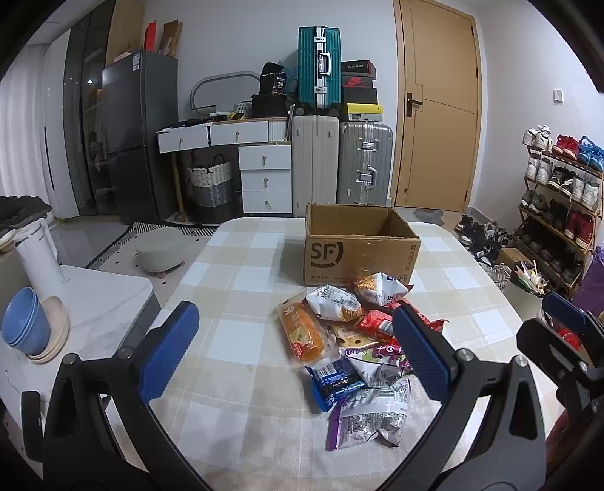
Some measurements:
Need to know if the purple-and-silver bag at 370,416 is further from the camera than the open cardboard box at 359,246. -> no
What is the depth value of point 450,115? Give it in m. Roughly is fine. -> It's about 1.69 m away.
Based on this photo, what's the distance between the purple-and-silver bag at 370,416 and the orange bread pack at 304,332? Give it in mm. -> About 148 mm apart.
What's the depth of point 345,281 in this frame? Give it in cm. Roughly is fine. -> Somewhere near 43 cm.
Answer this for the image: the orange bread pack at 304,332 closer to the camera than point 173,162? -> yes
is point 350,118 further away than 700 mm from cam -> yes
